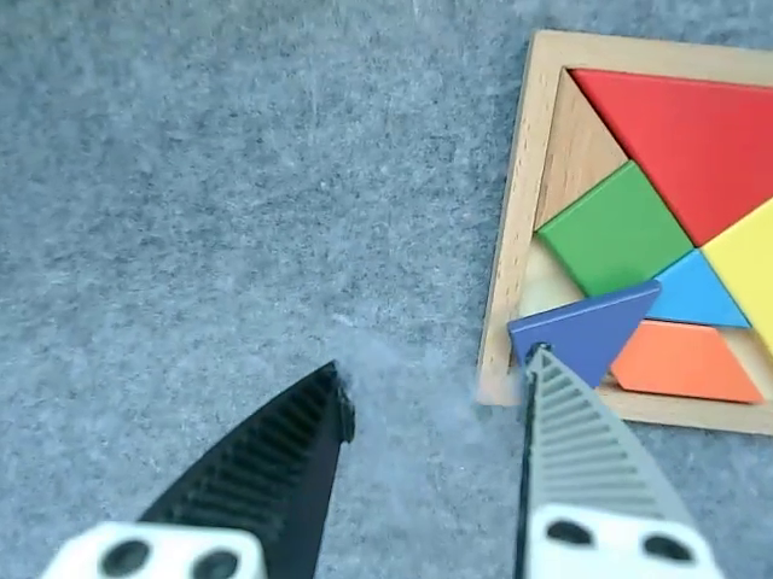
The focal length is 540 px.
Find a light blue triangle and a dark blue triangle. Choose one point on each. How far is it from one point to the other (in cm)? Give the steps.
Light blue triangle: at (699, 298), depth ≈ 17.3 cm
Dark blue triangle: at (593, 332), depth ≈ 16.9 cm
Difference across the image ≈ 3.6 cm
Depth difference = 17.3 − 16.9 = 0.4 cm
Straight-line distance = √(difference across the image² + depth difference²) = √(3.6² + 0.4²) = 3.6 cm
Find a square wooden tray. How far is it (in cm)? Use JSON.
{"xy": [521, 182], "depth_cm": 16.7}
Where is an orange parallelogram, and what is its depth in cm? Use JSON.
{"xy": [681, 363], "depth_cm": 17.9}
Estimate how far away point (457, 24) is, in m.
0.165
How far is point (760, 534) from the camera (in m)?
0.206
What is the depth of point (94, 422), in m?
0.206
